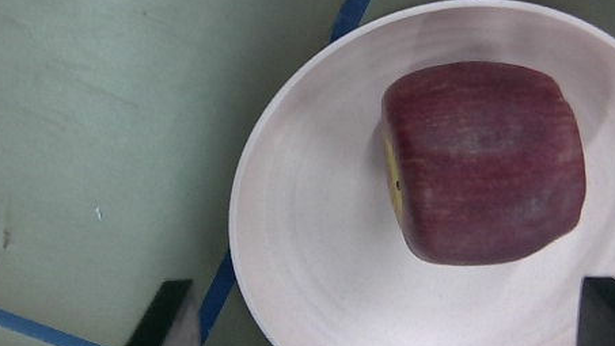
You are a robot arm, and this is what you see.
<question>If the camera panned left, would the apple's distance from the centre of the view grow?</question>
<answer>yes</answer>
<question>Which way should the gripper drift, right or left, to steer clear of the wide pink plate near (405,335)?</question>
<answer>left</answer>
